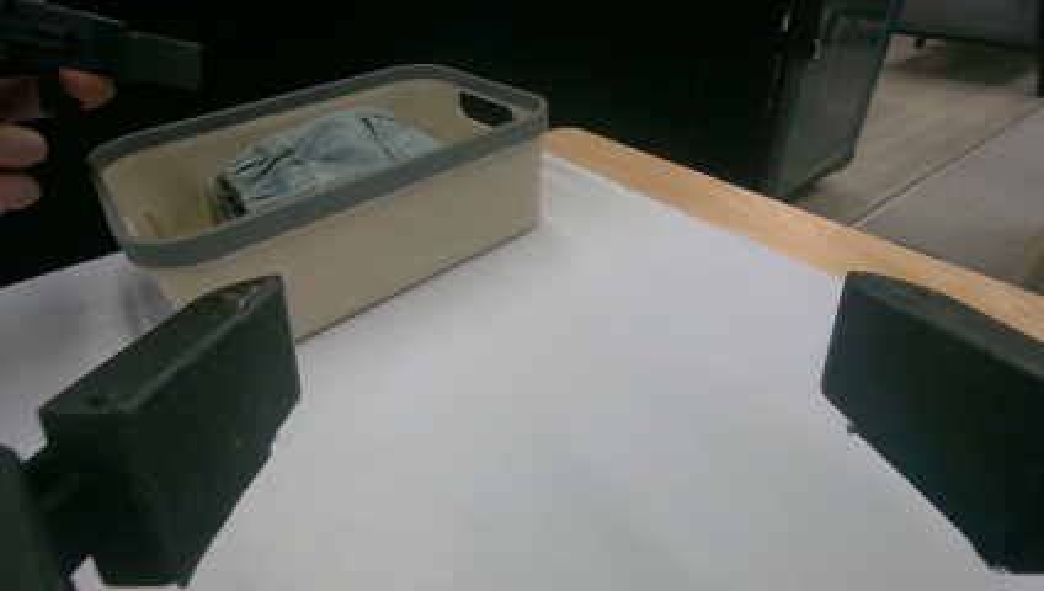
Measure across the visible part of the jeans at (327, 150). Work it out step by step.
True size ~ 14.6 cm
Opposite edges: (212, 190), (404, 125)
Apparent size = sqrt((404 - 212)**2 + (190 - 125)**2) = 203 px
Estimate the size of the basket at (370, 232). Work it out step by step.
True size ~ 24.2 cm
Opposite edges: (130, 258), (540, 153)
Apparent size = sqrt((540 - 130)**2 + (258 - 153)**2) = 423 px
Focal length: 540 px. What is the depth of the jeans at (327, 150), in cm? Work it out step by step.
Distance = focal length * true size / apparent size = 540 * 14.6 / 203 = 38.8 cm
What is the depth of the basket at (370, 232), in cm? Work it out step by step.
Distance = focal length * true size / apparent size = 540 * 24.2 / 423 = 30.9 cm
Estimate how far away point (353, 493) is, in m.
0.238
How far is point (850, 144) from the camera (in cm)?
177.9
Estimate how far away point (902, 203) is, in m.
1.754
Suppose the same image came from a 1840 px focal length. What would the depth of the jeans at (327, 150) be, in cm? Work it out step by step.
Distance = focal length * true size / apparent size = 1840 * 14.6 / 203 = 132.3 cm
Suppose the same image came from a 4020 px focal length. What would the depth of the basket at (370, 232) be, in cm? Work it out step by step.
Distance = focal length * true size / apparent size = 4020 * 24.2 / 423 = 230.0 cm
